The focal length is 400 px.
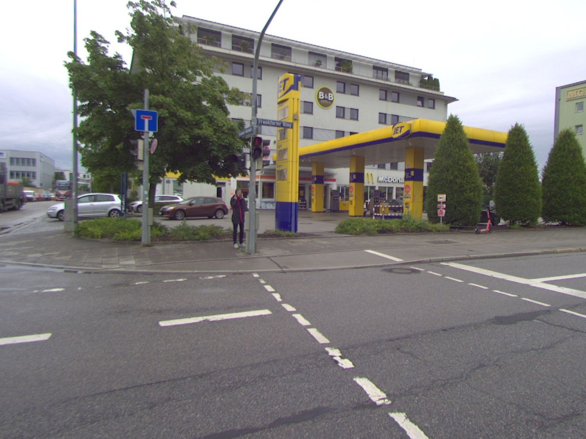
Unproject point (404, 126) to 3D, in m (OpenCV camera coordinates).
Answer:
(6.07, -4.86, 21.17)

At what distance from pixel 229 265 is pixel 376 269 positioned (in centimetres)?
343

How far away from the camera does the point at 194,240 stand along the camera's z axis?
1296 centimetres

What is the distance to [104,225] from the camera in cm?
1524

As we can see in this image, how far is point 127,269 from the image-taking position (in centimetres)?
914

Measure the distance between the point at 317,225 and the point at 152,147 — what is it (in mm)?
10543

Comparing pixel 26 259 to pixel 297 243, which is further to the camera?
pixel 297 243

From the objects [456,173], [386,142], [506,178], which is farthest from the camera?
[386,142]

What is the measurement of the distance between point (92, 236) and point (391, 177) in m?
40.5

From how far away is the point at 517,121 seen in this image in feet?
69.2

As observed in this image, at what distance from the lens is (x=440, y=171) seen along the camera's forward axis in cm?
1874

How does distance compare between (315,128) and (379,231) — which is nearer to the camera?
(379,231)

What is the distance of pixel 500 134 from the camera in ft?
72.1

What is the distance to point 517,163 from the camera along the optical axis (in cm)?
2056

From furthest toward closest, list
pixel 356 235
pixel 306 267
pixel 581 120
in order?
pixel 581 120
pixel 356 235
pixel 306 267

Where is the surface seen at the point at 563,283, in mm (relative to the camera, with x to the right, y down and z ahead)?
(5395, 1224, 7636)

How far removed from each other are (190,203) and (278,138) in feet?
38.5

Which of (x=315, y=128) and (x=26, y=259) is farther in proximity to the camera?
(x=315, y=128)

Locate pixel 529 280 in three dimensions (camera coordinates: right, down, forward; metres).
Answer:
(4.80, 1.18, 7.84)

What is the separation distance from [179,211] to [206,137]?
13.4m

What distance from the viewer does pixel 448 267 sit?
371 inches

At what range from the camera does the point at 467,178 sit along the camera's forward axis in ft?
59.3

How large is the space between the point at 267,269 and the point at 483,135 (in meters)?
18.5
